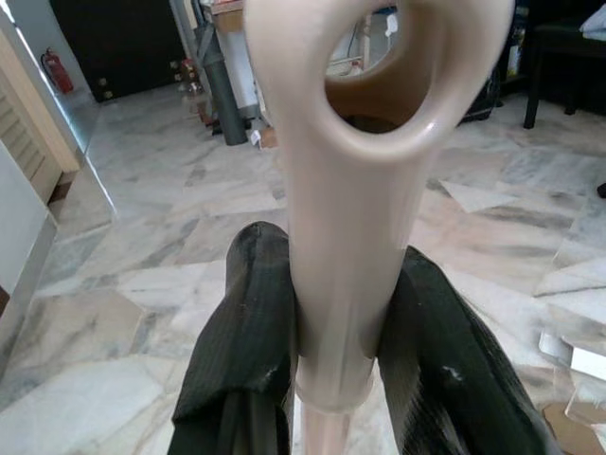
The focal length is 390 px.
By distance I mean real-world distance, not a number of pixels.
Please determine how far apart the spot at (43, 395) and the spot at (359, 321) are. Reply in plain English.
Answer: Approximately 121.4 cm.
Estimate the camera's range to the spot at (142, 378). Reply in plain English.
Answer: 98.0 cm or so.
For this image, determine the depth of the spot at (376, 340). Reply in plain English.
Answer: I'd say 8.1 cm.
Roughly how much farther back than the spot at (418, 194) is the spot at (43, 395)? Reply in plain English.
Answer: Looks like 92.8 cm.
I'm checking: the spot at (557, 243) further than 50 cm from the camera? (yes/no)
Answer: yes
Find the depth of the spot at (33, 407). Reply in plain English.
Answer: Maybe 96.7 cm.
Could you tell me how far apart the spot at (376, 340) and the spot at (142, 378) really are? Reply in plain English.
Answer: They're about 106.0 cm apart.
Compute the depth of the spot at (359, 321) in camera coordinates. Reply in plain English.
Answer: I'd estimate 7.4 cm.
